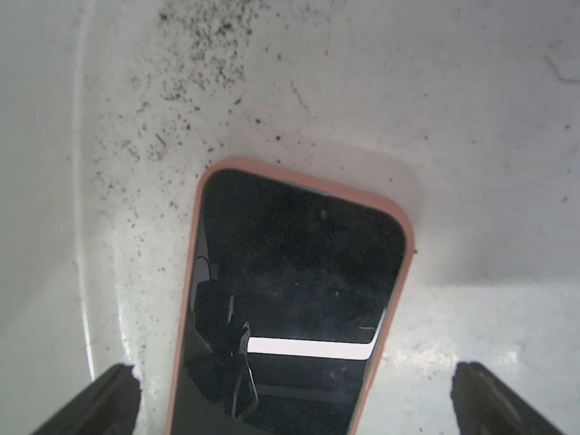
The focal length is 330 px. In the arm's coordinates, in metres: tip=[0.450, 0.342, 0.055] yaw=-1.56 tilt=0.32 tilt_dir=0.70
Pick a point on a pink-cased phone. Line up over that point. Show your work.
Pink-cased phone: at (249, 166)
Where the gripper would land: (317, 298)
Offset right in the picture ≈ -0.024 m
Offset up in the picture ≈ 0.047 m
Picture right, in the arm's axes = (cos(yaw), sin(yaw)) = (cos(-1.56), sin(-1.56)) = (0.011, -1.000)
Picture up, in the arm's axes = (-sin(yaw), cos(yaw)) = (1.000, 0.011)
Move = offset right × picture right + offset up × picture up = -0.024 × (0.011, -1.000) + 0.047 × (1.000, 0.011) = (0.047, 0.025) m
Target = tip + move = (0.450, 0.342) + (0.047, 0.025) = (0.497, 0.367) m
Distance to move = √(0.047² + 0.025²) = 0.053 m
Lined up already (within 0.02 m)? 0.053 ≥ 0.02, so no
